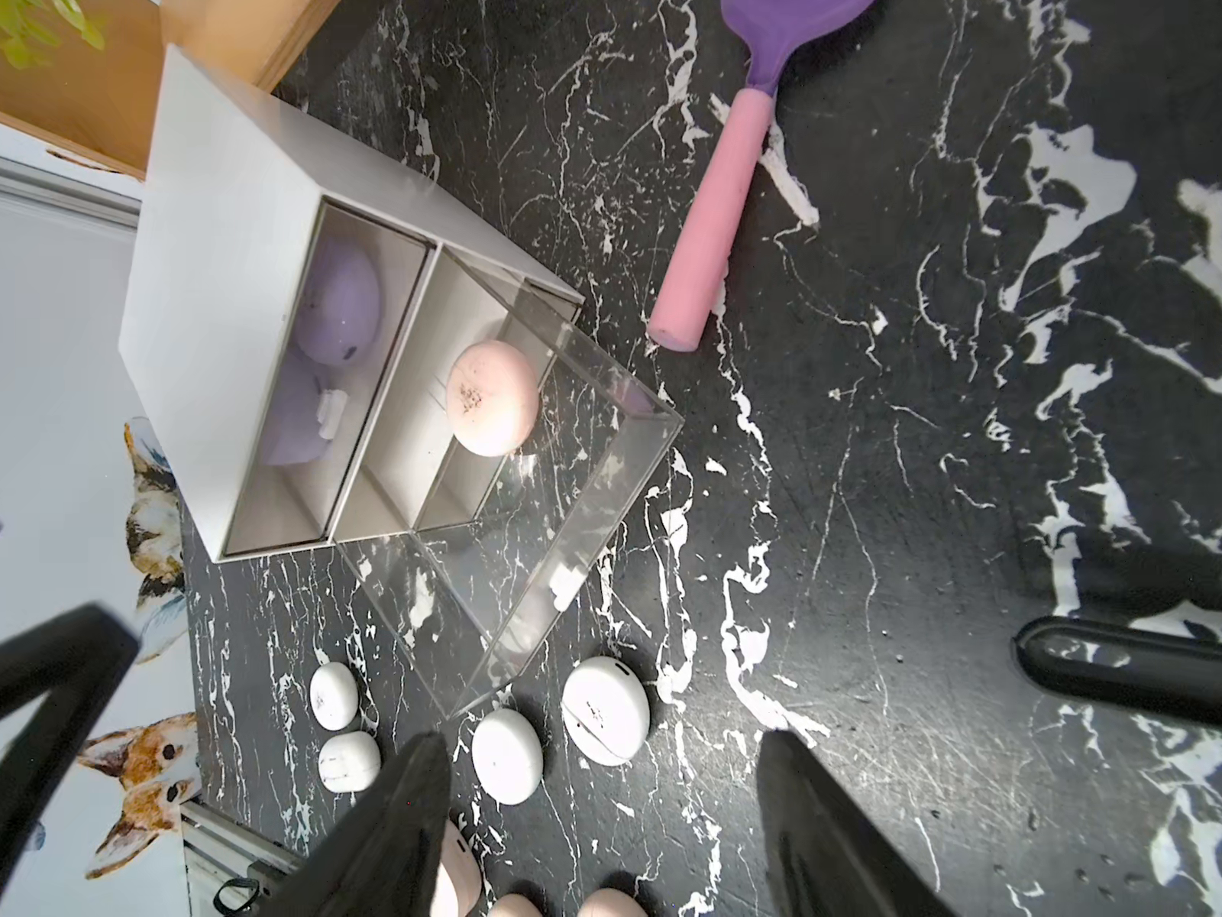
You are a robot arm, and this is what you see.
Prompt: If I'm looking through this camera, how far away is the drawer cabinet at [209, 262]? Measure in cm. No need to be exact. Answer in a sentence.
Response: The camera sees the drawer cabinet at [209, 262] at a depth of 23 centimeters.

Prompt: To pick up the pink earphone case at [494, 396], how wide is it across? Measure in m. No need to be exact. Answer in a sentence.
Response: In reality, the pink earphone case at [494, 396] is 0.04 meters wide.

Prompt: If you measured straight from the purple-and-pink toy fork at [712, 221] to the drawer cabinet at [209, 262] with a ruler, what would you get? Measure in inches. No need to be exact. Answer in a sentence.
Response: A straight line from the purple-and-pink toy fork at [712, 221] to the drawer cabinet at [209, 262] would be 9 inches long.

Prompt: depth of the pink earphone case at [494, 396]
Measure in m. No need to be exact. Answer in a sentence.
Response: The pink earphone case at [494, 396] appears at a camera distance of 0.23 meters.

